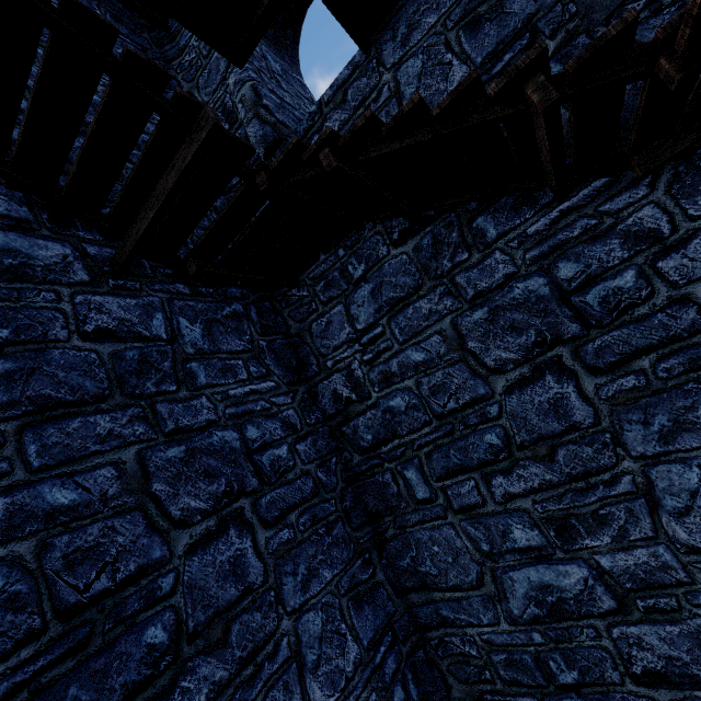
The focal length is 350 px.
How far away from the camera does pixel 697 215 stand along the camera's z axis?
2.92m

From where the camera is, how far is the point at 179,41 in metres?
6.61

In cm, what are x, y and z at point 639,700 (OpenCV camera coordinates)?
(275, 333, 334)

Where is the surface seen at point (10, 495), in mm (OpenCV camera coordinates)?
(-2378, 1015, 2451)

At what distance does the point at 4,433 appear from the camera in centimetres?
258

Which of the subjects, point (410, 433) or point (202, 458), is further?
point (410, 433)

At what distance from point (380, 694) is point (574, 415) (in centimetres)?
362

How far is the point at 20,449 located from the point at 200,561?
1683 millimetres

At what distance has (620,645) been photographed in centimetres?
339

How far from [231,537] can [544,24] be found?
587 centimetres

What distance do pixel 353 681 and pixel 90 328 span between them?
4.45m

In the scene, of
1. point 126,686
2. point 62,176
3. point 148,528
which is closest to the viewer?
point 126,686

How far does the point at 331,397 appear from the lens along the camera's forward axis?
5.10m

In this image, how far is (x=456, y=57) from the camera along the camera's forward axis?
3896mm

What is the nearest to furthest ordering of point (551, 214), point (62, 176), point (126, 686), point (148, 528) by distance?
point (126, 686)
point (148, 528)
point (551, 214)
point (62, 176)

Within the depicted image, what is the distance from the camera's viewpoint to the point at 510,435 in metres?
3.82

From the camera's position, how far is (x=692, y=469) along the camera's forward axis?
303cm

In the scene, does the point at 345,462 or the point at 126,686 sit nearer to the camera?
the point at 126,686

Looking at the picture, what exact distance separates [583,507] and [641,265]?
237 cm

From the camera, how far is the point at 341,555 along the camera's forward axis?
168 inches

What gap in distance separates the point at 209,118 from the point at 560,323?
144 inches

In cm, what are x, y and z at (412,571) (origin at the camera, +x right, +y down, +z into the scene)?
(80, 287, 455)
